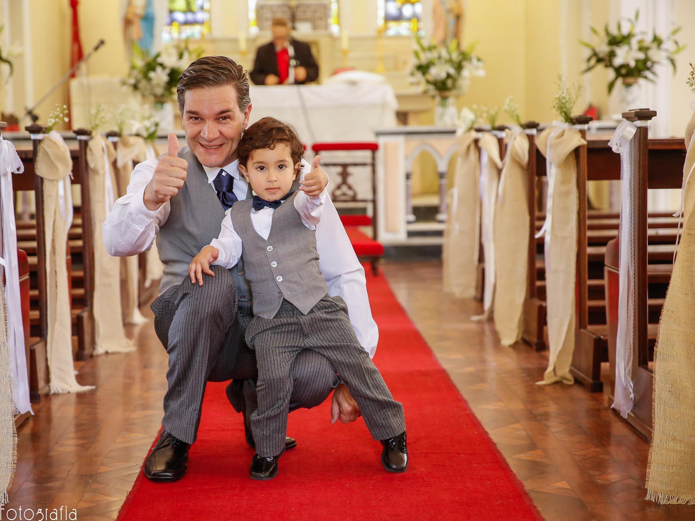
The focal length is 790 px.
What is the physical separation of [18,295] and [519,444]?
1982 millimetres

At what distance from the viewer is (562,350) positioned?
12.2 feet

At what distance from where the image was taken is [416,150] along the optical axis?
27.1 ft

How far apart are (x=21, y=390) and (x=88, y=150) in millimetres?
1756

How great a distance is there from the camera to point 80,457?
2.77 metres

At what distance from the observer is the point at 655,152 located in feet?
10.8

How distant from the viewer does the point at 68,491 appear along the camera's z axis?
2445 mm

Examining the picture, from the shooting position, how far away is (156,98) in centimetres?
828

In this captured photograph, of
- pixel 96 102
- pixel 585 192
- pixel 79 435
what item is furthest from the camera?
pixel 96 102

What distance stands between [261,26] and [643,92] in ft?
20.3

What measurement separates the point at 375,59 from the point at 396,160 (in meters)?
4.38

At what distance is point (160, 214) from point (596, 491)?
1.59 m

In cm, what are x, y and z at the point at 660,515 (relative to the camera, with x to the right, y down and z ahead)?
(88, 71, 224)

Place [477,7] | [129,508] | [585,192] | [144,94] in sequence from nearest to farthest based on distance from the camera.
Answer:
[129,508] < [585,192] < [144,94] < [477,7]

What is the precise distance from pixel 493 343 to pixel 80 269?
301cm

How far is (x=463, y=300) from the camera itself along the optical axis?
19.4 ft

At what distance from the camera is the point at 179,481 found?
2.50 meters

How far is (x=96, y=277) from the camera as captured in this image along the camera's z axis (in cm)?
440

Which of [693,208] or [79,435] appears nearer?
[693,208]

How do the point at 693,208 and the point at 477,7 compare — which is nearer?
the point at 693,208

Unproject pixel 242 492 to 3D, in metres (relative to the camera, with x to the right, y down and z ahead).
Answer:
(-0.32, 0.70, 2.39)

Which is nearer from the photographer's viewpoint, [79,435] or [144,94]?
[79,435]

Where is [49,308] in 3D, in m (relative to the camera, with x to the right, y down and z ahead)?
(-1.39, 0.23, 3.66)
